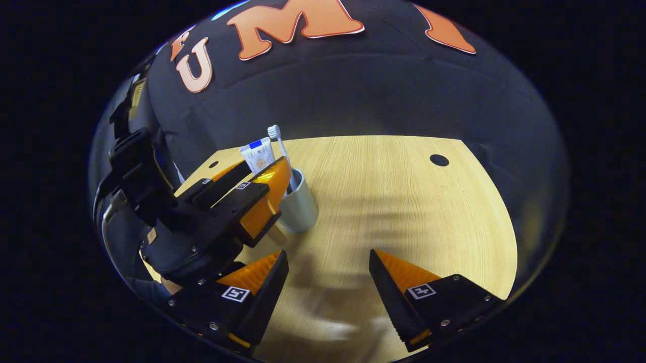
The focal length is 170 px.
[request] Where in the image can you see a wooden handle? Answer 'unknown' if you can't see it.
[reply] unknown
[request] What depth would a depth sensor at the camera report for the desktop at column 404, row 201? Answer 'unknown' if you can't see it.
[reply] Around 27.2 cm.
